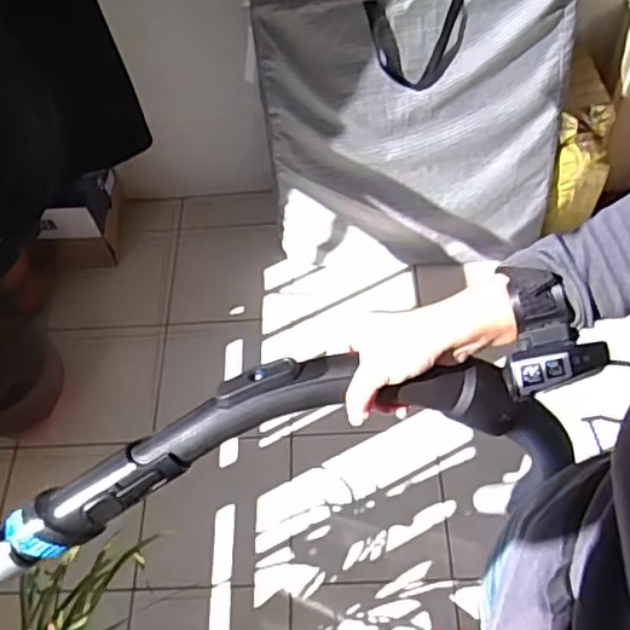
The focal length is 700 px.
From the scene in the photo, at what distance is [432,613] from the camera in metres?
1.337

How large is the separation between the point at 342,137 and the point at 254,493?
772 millimetres

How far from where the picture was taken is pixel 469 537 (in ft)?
4.587

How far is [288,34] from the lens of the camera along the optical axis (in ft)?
4.387

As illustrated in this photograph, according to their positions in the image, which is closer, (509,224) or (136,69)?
(509,224)

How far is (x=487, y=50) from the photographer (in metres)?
1.346

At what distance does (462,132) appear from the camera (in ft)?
4.840

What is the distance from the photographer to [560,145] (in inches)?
58.87

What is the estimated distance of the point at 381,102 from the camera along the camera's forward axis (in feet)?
4.657

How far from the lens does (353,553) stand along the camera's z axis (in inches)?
55.31

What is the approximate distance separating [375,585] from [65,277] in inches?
40.54

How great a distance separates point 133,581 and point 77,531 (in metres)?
0.909

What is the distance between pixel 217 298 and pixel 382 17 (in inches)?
30.29

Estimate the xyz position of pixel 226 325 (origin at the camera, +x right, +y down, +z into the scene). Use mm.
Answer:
(-215, 26, 1707)

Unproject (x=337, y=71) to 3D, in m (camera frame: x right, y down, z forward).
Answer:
(0.046, -0.486, 1.395)

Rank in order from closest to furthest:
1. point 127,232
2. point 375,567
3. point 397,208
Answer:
point 375,567
point 397,208
point 127,232

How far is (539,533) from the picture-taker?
0.510 m

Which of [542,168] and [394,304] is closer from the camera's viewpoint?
[542,168]

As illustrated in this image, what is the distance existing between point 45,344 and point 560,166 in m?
1.239

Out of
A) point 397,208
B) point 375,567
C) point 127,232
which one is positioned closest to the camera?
point 375,567

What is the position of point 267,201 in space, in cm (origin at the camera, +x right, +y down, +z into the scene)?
(-12.7, -30.5, 188.0)

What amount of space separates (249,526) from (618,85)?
1.236 meters

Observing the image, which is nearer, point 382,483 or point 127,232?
point 382,483
